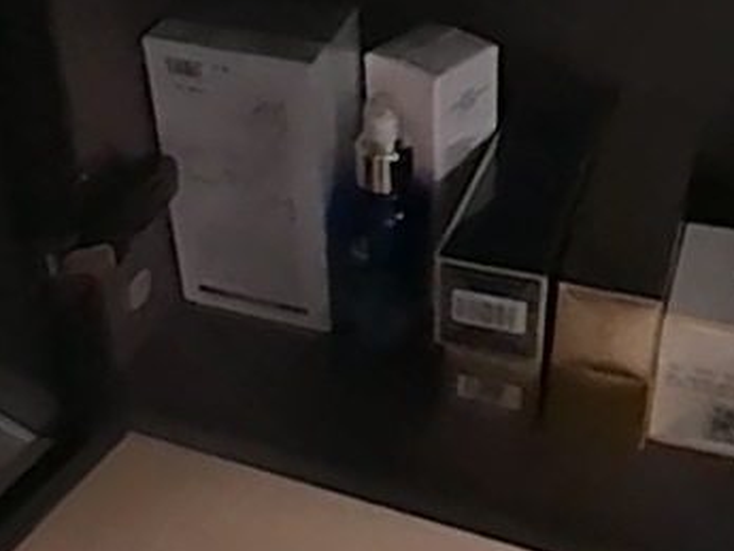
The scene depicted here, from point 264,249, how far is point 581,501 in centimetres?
20.9

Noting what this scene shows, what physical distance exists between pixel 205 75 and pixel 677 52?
267 mm

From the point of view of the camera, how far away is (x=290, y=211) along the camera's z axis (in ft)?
2.056

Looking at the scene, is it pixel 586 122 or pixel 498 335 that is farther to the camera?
pixel 586 122

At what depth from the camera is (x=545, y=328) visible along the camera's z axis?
1.839ft

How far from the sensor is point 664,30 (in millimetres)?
659

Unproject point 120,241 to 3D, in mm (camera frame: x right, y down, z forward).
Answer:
(-119, -17, 578)

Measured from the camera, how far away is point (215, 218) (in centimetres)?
64.4

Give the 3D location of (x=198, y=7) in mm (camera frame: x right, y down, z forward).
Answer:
(-86, -137, 607)

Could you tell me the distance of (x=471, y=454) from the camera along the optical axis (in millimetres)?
606

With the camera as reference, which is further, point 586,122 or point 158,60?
point 586,122

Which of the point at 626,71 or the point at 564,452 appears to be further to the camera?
the point at 626,71

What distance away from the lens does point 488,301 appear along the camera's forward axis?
22.05 inches

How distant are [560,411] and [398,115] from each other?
0.166 metres

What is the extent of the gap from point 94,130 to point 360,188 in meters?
0.135

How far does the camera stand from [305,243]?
2.088 feet

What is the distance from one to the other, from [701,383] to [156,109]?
29.9 centimetres

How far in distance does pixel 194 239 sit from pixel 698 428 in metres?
0.279

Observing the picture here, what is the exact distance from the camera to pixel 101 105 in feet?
1.913

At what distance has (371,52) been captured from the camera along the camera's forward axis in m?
0.622

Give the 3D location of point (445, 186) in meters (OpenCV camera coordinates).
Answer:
(0.041, -0.047, 0.626)
